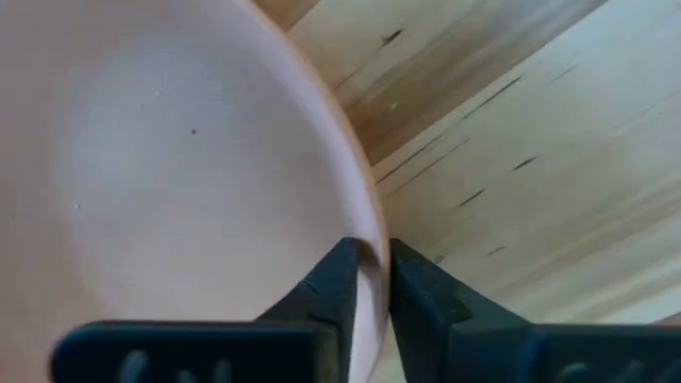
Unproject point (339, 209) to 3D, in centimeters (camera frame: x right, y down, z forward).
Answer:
(-0.1, 0.4, 10.6)

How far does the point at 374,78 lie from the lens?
0.307ft

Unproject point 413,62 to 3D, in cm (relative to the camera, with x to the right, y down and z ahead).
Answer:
(1.9, -3.5, 9.1)

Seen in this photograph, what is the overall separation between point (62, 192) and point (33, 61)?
0.05m

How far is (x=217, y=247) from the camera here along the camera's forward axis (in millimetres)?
121

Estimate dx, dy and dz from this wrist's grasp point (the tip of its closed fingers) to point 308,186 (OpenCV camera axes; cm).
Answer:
(-2.1, -2.2, -0.2)

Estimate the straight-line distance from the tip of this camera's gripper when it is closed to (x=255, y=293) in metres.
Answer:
0.05

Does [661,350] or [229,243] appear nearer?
[661,350]

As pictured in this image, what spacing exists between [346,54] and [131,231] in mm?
101

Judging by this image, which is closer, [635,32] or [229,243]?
[635,32]

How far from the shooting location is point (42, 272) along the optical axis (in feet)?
0.47

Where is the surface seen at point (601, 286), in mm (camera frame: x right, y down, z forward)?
(78, 28, 103)

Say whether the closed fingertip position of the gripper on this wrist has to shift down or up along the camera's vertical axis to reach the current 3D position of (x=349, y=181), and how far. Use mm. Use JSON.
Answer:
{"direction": "up", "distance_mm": 23}

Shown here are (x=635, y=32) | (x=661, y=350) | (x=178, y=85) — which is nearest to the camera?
(x=661, y=350)

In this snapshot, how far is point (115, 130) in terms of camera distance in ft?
0.38

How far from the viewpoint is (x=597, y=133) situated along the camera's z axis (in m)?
0.09

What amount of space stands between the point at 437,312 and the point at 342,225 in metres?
0.05

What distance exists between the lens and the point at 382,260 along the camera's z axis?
0.338ft

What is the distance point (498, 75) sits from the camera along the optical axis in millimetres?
88

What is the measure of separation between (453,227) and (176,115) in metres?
0.09

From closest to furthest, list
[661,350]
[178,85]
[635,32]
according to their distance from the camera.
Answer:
[661,350]
[635,32]
[178,85]

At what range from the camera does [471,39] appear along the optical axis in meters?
0.09

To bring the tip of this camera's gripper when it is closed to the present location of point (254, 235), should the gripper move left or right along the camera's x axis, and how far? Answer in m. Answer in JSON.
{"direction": "left", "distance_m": 0.040}

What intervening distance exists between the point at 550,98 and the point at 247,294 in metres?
0.11

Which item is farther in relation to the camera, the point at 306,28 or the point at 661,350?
the point at 306,28

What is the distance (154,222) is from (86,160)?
0.106ft

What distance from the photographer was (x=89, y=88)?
0.11 metres
